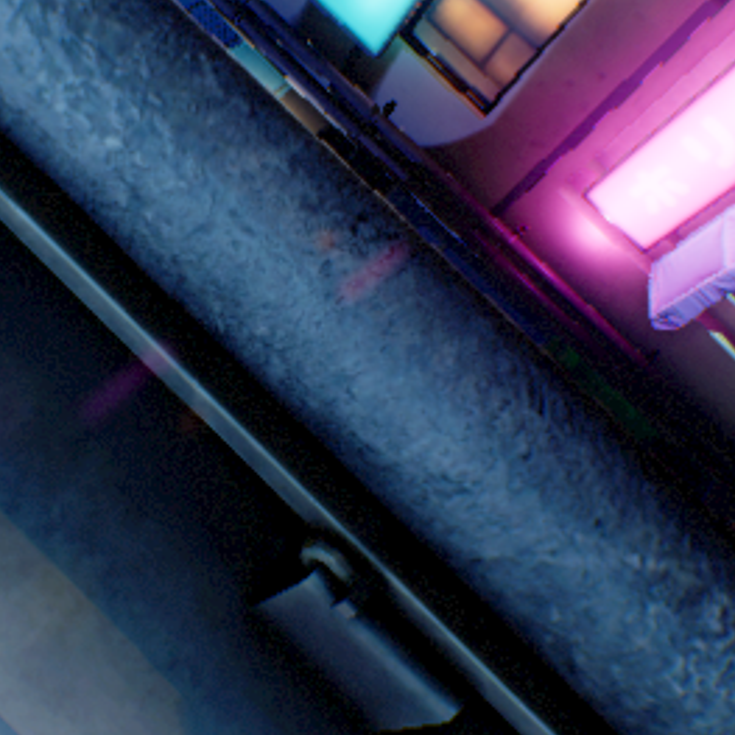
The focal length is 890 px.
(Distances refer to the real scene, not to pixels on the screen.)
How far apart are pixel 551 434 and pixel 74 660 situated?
74 cm

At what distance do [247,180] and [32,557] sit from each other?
668 millimetres

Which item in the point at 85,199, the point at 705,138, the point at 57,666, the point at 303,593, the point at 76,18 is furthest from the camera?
the point at 705,138

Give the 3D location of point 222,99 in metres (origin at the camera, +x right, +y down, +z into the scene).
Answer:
(-0.13, -0.23, 0.75)

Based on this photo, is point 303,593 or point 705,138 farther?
point 705,138

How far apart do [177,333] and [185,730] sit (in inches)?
20.9

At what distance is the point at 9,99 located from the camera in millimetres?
751

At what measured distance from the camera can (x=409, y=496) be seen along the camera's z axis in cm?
79

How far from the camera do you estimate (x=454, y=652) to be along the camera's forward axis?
1036 millimetres

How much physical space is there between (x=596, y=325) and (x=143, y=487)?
12.2m

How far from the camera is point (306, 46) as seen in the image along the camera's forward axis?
12.5 m

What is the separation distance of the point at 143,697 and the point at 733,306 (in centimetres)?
1223

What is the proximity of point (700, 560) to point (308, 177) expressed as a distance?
0.45m

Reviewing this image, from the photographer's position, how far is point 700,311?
37.8ft

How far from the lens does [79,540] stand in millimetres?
1154

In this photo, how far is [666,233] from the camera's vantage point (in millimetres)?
11852

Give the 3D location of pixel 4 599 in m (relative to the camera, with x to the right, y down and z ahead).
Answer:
(-0.48, 0.30, 1.15)

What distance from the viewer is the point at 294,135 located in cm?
78

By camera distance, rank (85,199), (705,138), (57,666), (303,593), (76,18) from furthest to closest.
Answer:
(705,138), (57,666), (303,593), (85,199), (76,18)

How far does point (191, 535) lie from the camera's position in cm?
119

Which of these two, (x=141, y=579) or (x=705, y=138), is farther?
(x=705, y=138)

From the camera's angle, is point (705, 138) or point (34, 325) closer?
point (34, 325)

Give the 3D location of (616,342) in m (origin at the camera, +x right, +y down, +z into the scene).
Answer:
(3.36, -0.39, 12.85)
